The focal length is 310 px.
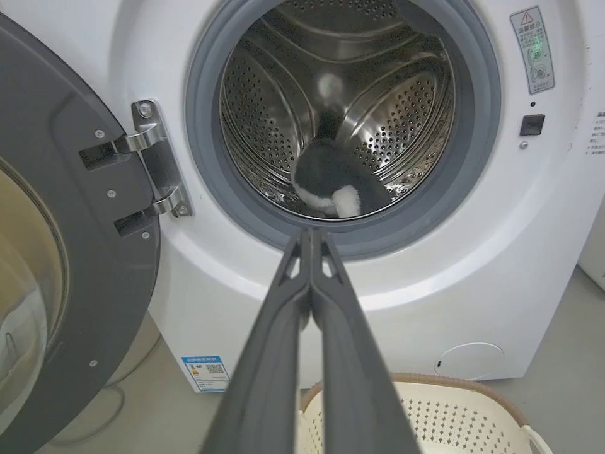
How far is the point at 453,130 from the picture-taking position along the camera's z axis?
361 millimetres

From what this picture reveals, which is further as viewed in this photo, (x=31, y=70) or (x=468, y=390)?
(x=468, y=390)

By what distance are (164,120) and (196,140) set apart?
0.126 ft

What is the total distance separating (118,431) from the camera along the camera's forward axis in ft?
1.951

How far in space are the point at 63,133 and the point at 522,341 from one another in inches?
25.86

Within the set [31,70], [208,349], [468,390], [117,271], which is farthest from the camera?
[208,349]

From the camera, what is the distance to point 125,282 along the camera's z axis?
347mm

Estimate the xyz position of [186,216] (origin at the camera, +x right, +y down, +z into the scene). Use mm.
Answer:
(-150, -13, 409)

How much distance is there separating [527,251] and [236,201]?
1.249 ft

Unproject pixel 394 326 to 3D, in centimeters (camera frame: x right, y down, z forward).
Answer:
(14.0, 15.2, 47.0)

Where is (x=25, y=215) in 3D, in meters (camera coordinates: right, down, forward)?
(-0.225, -0.009, 0.254)

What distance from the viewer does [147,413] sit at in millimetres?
619

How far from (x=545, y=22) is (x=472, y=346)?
45.0 centimetres

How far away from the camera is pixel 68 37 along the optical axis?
0.930 ft

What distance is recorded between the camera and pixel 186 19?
289 millimetres

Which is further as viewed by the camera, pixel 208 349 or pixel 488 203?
pixel 208 349

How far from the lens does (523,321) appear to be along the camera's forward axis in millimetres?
454

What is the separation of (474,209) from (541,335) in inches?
10.79

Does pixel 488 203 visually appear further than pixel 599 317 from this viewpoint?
No

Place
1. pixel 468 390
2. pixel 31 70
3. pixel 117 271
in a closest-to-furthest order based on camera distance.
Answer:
pixel 31 70, pixel 117 271, pixel 468 390

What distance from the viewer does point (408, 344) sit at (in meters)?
0.492

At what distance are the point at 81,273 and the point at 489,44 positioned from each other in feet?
1.500

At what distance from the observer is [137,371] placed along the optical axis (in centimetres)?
70.2
